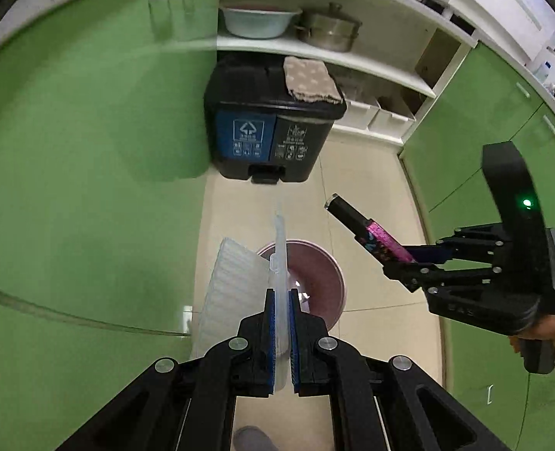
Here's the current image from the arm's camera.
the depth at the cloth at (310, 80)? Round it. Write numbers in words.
Sixty centimetres
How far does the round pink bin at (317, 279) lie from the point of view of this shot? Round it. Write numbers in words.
Fifty-five centimetres
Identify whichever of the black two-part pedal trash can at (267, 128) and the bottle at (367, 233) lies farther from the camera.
The black two-part pedal trash can
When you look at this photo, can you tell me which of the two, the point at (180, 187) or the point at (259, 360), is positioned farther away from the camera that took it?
The point at (180, 187)
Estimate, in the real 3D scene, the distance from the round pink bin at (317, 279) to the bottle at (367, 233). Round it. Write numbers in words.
Thirty-six centimetres
